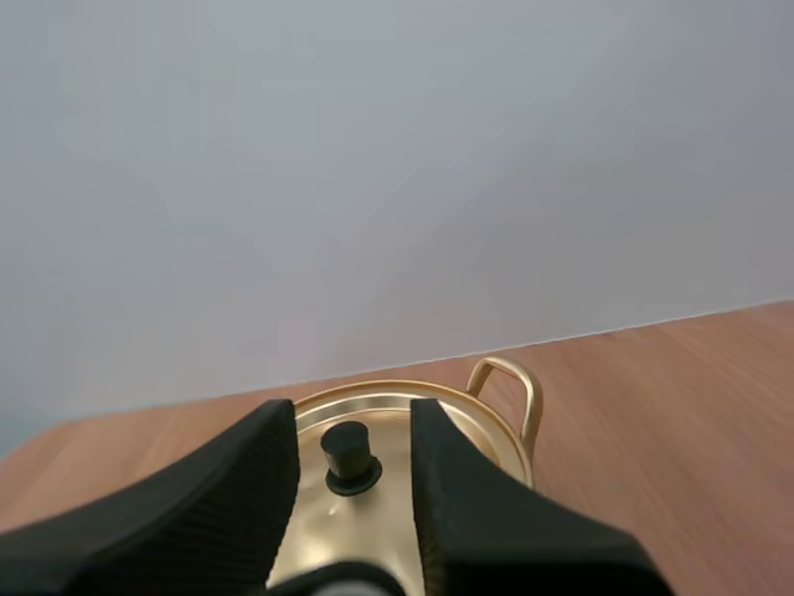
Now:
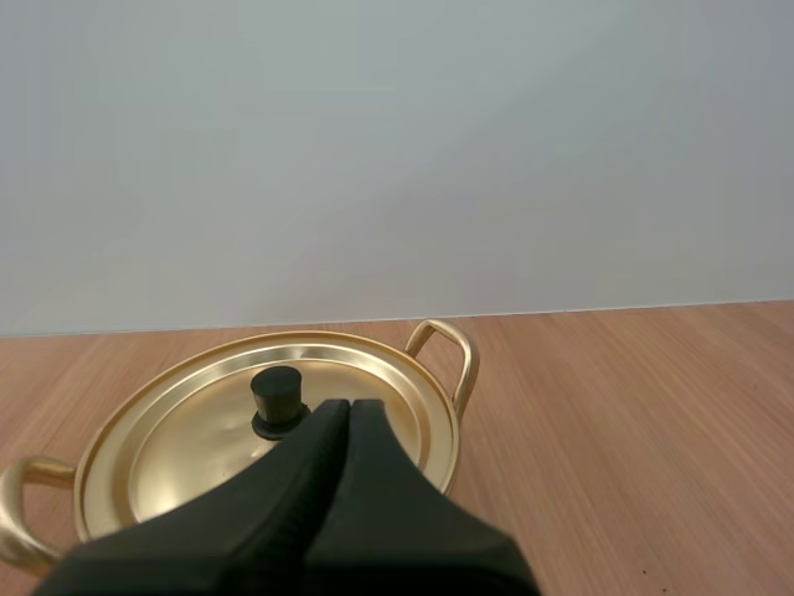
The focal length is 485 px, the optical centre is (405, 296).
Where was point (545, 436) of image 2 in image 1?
[624, 463]
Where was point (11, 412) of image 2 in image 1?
[108, 488]
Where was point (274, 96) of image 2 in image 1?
[312, 163]
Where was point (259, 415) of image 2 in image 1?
[332, 472]
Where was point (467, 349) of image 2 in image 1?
[528, 383]
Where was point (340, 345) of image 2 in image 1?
[403, 392]
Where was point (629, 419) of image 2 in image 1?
[715, 435]
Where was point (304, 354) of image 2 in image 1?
[369, 405]
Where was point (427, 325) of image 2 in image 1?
[485, 363]
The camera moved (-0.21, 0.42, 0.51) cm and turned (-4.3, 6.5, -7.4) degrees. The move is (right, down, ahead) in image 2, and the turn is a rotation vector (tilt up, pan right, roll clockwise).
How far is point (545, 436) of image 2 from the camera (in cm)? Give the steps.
Match in image 1: (624, 463)
Lens distortion: small
Corrected for the turn = (624, 463) rotated by (4.3, -6.5, 7.4) degrees = (537, 439)
Parallax in x = 537 − 545 = -8 px, too small to triangulate
Estimated depth ≈ 32.1 cm
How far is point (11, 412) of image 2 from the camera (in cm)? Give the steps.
Match in image 1: (108, 488)
Lens distortion: small
Corrected for the turn = (108, 488) rotated by (4.3, -6.5, 7.4) degrees = (13, 416)
Parallax in y = 416 − 412 = 4 px, too small to triangulate
Estimated depth ≈ 33.9 cm
